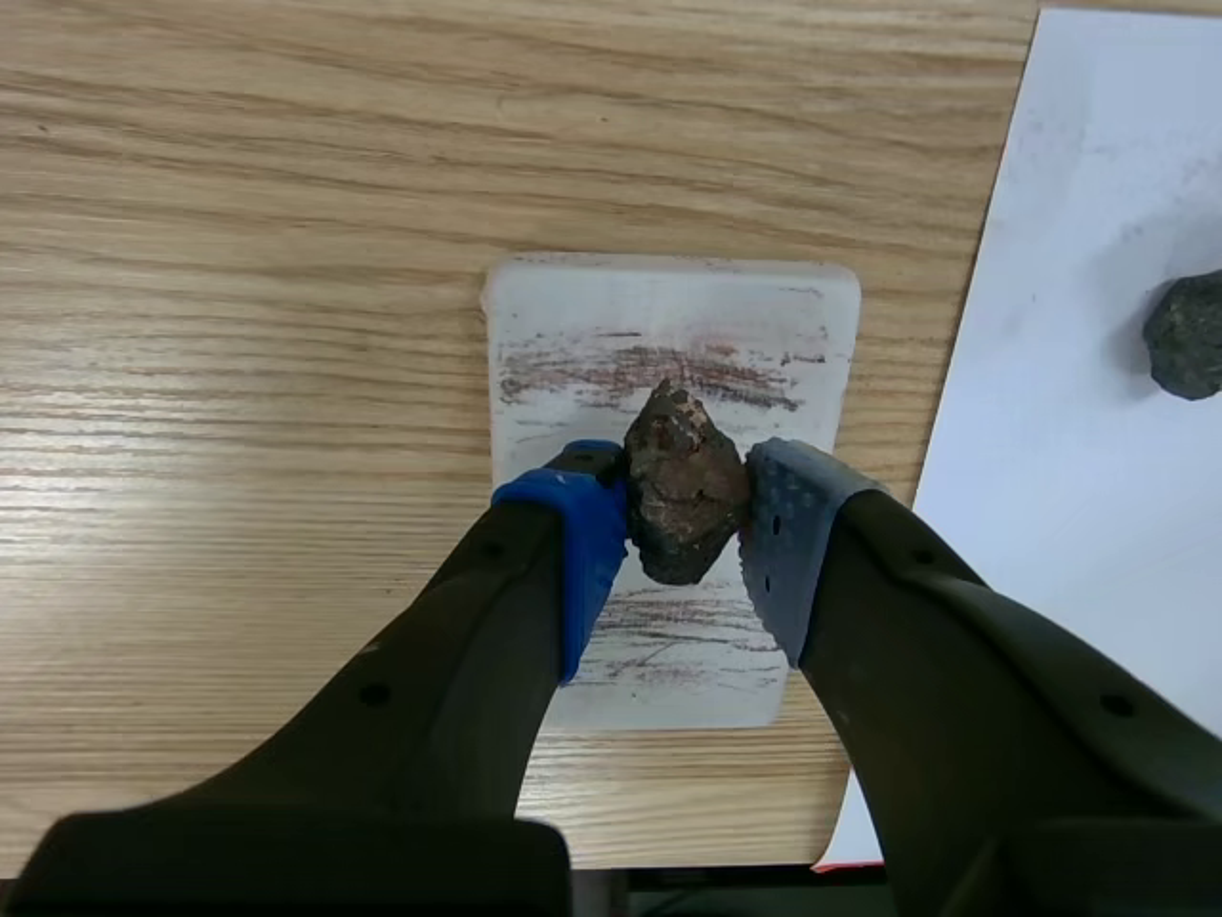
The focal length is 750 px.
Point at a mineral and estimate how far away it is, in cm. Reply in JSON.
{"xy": [682, 461], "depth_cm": 13.5}
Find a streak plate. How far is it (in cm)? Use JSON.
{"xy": [667, 371], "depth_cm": 12.7}
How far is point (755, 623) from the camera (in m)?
0.155
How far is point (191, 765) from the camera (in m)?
0.177
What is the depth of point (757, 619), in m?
0.154
